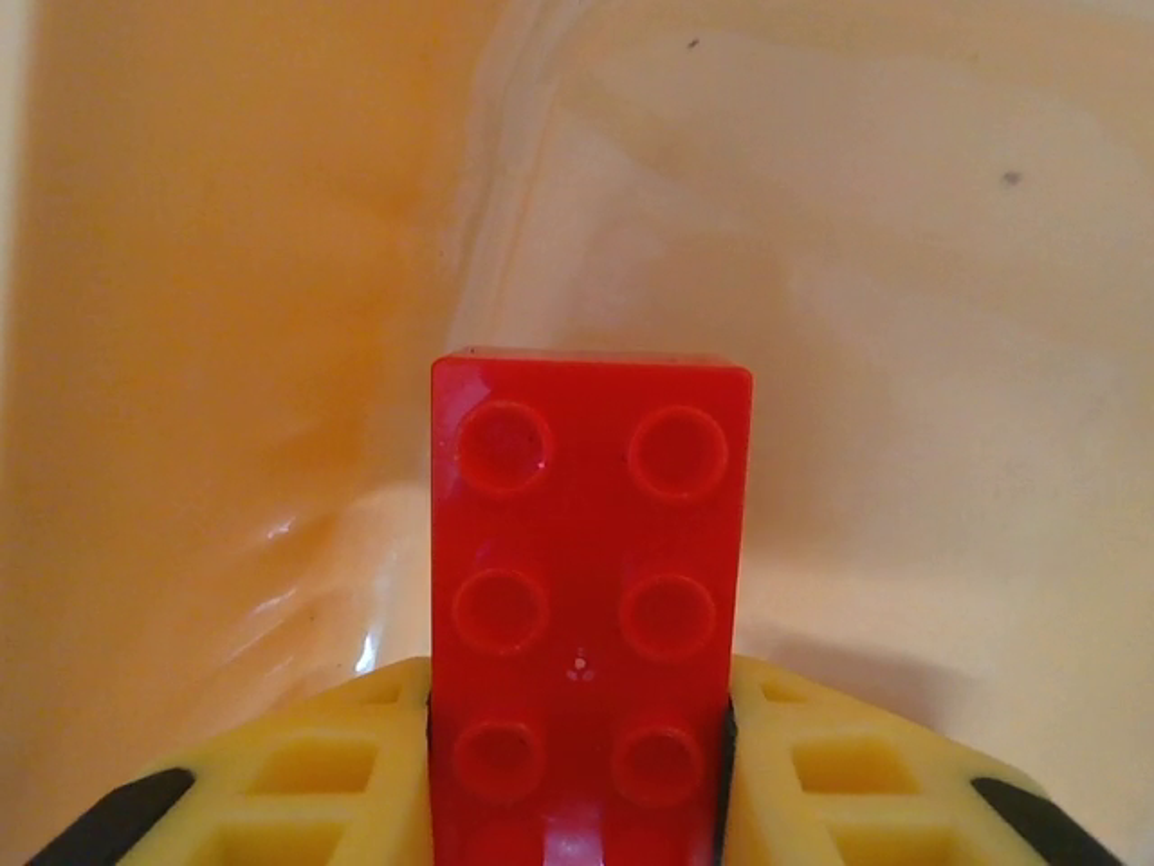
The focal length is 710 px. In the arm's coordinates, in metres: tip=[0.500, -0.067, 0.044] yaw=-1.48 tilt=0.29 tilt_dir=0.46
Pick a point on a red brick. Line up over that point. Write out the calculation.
Red brick: pixel (594, 542)
Going straight down, the gripper lands at: (577, 697)
Offset right in the picture ≈ 0.005 m
Offset up in the picture ≈ 0.029 m
Picture right, in the arm's axes = (cos(yaw), sin(yaw)) = (cos(-1.48), sin(-1.48)) = (0.091, -0.996)
Picture up, in the arm's axes = (-sin(yaw), cos(yaw)) = (0.996, 0.091)
Move = offset right × picture right + offset up × picture up = 0.005 × (0.091, -0.996) + 0.029 × (0.996, 0.091) = (0.029, -0.002) m
Target = tip + move = (0.500, -0.067) + (0.029, -0.002) = (0.529, -0.069) m
Length of the move = √(0.029² + (-0.002)²) = 0.029 m
Lined up already (within 0.02 m)? 0.029 ≥ 0.02, so no
